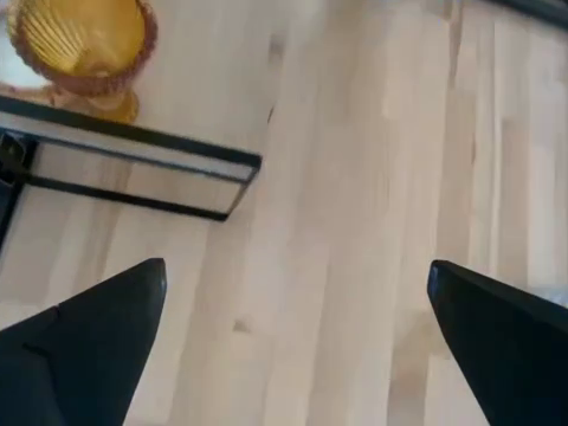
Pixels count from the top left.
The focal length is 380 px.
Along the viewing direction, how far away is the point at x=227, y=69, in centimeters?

45.9 centimeters

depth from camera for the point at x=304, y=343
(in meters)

0.420 meters

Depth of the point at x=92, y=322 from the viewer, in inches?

2.7 inches

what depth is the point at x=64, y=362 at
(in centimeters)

6.0 centimeters

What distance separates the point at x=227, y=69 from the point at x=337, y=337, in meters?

0.340 meters

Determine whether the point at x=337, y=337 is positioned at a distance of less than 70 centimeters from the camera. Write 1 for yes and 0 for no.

1

